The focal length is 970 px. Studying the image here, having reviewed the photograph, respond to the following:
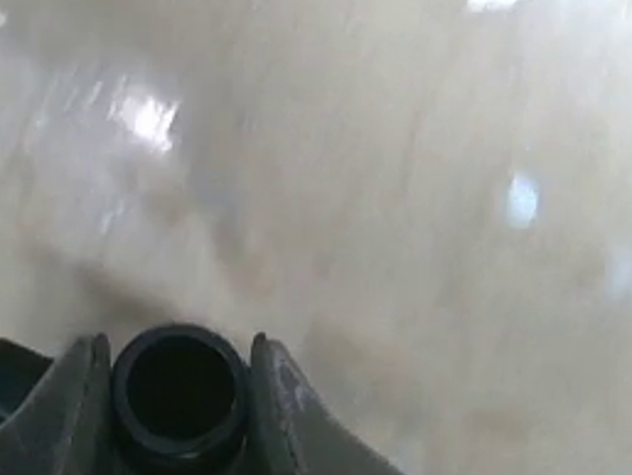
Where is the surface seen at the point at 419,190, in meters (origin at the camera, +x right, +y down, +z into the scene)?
(0.020, -0.009, 0.195)

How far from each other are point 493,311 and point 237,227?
5.5 centimetres

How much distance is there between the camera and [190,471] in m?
0.13

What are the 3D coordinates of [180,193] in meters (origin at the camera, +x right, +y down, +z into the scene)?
(-0.027, -0.009, 0.194)

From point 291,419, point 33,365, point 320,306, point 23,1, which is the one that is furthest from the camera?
point 320,306

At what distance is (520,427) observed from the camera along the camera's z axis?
21.2 cm

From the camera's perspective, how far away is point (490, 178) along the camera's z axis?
0.639 feet

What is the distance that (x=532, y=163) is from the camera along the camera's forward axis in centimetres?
19.4

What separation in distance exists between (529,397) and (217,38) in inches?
3.89

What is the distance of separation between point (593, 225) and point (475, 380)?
4.0cm

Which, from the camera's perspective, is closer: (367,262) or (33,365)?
(33,365)

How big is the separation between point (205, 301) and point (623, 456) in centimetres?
9.5

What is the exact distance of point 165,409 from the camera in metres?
0.13

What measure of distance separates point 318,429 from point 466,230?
0.10 m

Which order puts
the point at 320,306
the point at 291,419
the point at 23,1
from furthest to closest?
the point at 320,306 → the point at 23,1 → the point at 291,419

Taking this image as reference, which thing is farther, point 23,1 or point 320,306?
point 320,306

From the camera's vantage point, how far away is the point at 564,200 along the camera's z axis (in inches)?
7.74

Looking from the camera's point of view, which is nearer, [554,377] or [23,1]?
[23,1]

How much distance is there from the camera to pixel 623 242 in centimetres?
20.0

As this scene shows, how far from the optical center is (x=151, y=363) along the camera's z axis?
0.13 metres

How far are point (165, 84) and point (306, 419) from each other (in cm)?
9.8

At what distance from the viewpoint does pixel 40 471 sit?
0.293ft

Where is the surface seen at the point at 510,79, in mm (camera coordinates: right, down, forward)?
(36, -30, 189)
